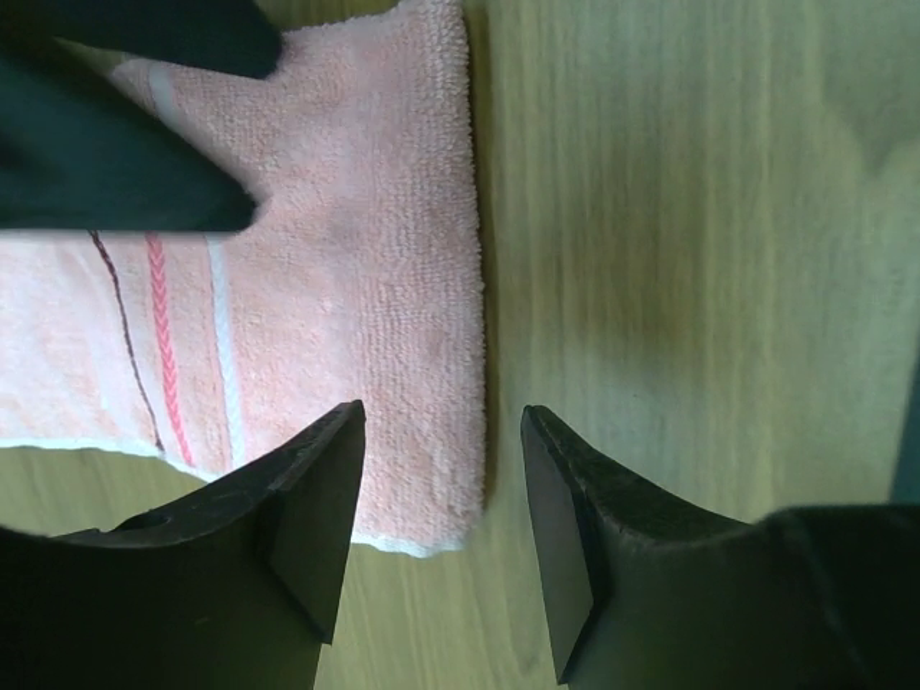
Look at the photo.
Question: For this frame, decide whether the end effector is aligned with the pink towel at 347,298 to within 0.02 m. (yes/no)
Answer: no

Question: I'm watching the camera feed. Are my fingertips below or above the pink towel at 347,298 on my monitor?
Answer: In the image, the fingertips are below the pink towel at 347,298.

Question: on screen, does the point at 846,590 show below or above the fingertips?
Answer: In the image, the point at 846,590 is below the fingertips.

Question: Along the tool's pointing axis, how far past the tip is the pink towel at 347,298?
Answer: Along the gripper's pointing direction, the pink towel at 347,298 lies ahead of the fingertips by 0.06 m.

